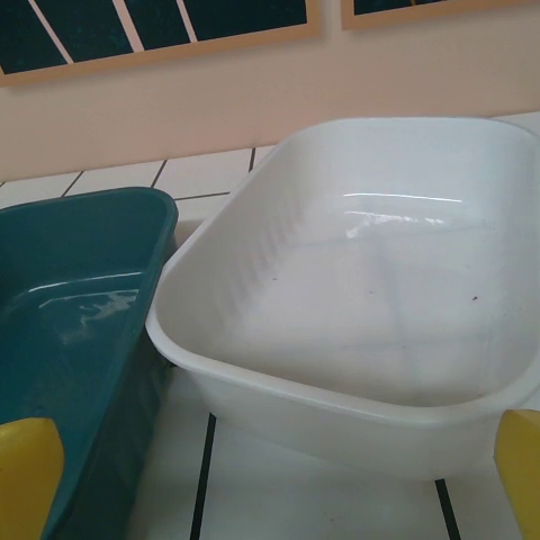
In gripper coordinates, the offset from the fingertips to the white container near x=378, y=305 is 65 mm to the right, 62 mm down and 161 mm forward.
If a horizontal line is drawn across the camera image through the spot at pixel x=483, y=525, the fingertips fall above it.
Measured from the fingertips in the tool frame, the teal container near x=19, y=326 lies 167 mm to the left, 90 mm down and 180 mm forward.
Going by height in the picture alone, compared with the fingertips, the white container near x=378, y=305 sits higher.
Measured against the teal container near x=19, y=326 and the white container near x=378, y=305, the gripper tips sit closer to the white container.
